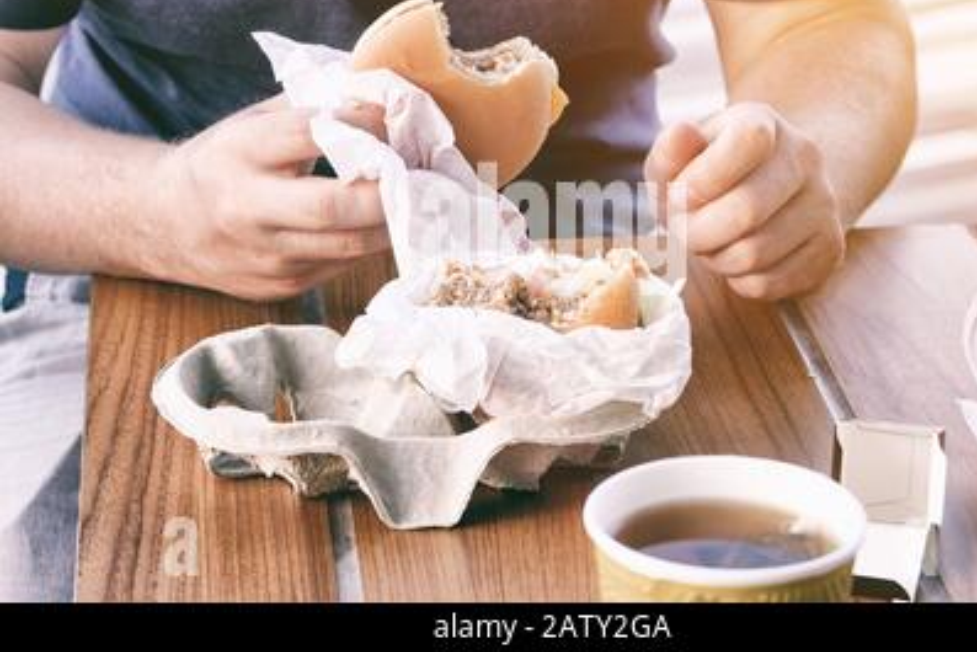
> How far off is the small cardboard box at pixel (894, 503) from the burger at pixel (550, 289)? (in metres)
approx. 0.166 m
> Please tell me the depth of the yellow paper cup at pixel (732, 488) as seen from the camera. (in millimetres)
approx. 1025 mm
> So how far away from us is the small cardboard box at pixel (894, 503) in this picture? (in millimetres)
approx. 1118 mm
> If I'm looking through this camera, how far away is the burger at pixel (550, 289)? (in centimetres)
approx. 117.2 cm
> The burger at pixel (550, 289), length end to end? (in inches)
approx. 3.2 in
